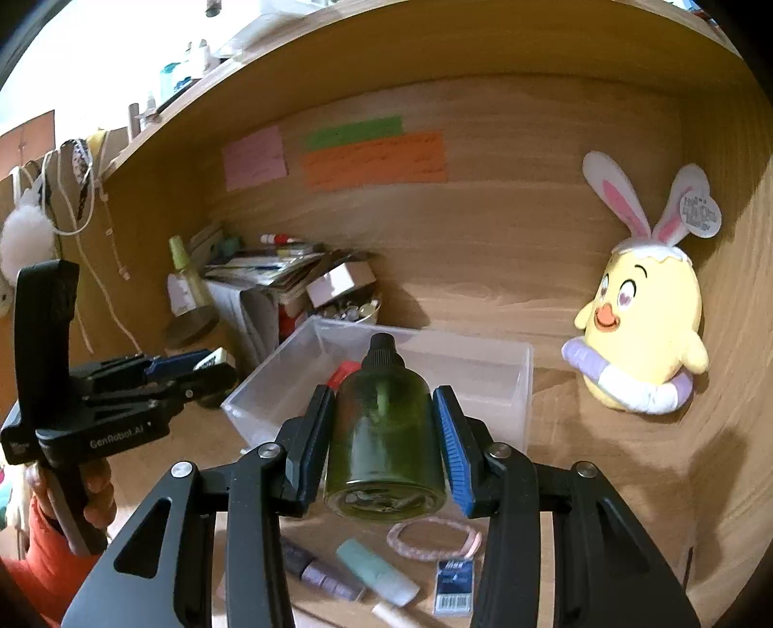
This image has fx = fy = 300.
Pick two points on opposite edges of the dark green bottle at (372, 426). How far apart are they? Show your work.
Actual span ≈ 3.6 cm
Edge pixels: (333, 421), (437, 435)
Span in the image = √((437 − 333)² + (435 − 421)²) = 105 px
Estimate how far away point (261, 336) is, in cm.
38.8
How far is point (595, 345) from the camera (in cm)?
24.1
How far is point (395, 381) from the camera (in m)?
0.11
